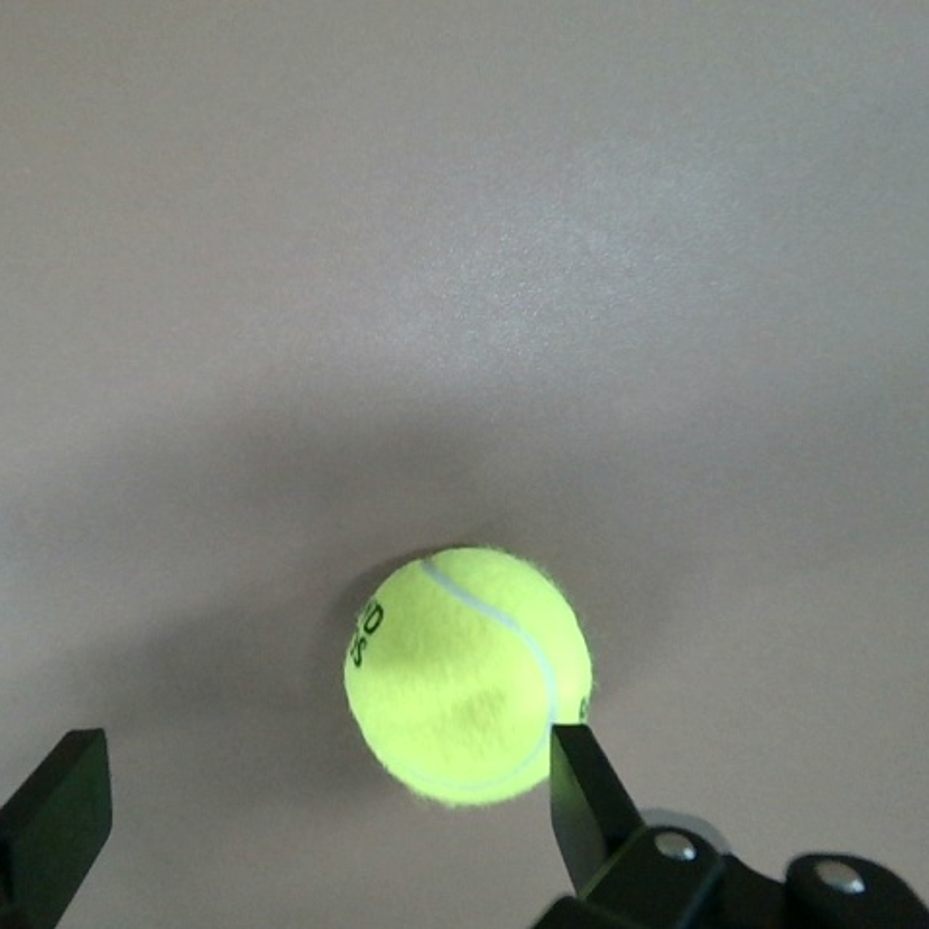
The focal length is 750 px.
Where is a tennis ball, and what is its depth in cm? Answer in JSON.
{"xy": [467, 659], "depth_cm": 18.5}
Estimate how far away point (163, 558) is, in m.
0.245
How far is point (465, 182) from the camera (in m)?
0.226
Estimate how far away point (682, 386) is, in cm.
22.9
